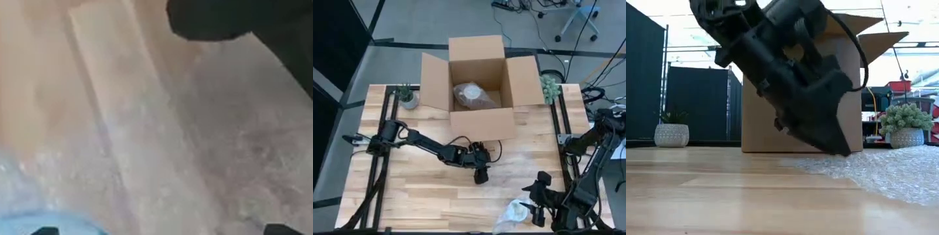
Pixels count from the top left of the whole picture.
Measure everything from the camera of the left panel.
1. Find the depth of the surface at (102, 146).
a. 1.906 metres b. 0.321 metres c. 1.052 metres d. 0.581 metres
b.
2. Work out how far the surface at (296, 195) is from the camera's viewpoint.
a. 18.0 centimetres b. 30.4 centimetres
b.
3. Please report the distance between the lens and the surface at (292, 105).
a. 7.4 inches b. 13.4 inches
b.
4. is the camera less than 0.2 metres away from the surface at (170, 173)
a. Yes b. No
b.
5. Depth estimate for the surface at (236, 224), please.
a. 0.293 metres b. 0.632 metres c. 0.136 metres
a.
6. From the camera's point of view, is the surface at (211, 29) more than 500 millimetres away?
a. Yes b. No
b.
